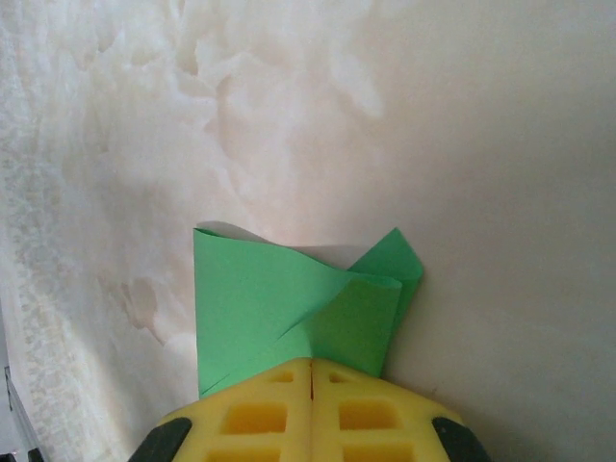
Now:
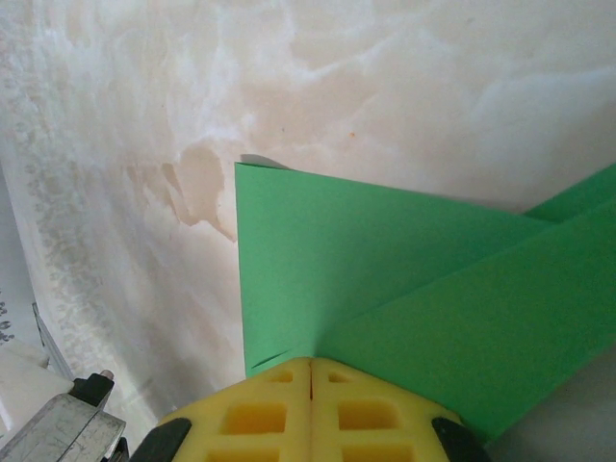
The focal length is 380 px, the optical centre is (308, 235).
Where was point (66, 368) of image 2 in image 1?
[33, 433]
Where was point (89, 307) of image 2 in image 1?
[61, 376]
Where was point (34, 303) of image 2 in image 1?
[7, 367]
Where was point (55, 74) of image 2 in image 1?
[49, 191]
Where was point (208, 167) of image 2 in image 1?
[148, 295]
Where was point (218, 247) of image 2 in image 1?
[154, 348]
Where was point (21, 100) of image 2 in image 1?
[18, 196]
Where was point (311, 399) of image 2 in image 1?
on the gripper
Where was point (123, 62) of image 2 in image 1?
[99, 208]
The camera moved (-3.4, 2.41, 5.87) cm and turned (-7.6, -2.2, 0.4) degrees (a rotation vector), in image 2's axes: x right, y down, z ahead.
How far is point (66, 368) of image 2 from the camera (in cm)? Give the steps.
Match in image 1: (33, 433)
Lens distortion: small
Without the rotation = (33, 433) rotated by (7.6, 2.2, -0.4) degrees = (70, 370)
Parallax in x = 70 - 66 = 4 px, too small to triangulate
Depth by eye: about 47.4 cm
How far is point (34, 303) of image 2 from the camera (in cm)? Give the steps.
Match in image 1: (7, 367)
Lens distortion: small
Without the rotation = (7, 367) rotated by (7.6, 2.2, -0.4) degrees = (41, 312)
Parallax in y = 312 - 303 = 9 px, too small to triangulate
Depth by eye: about 60.3 cm
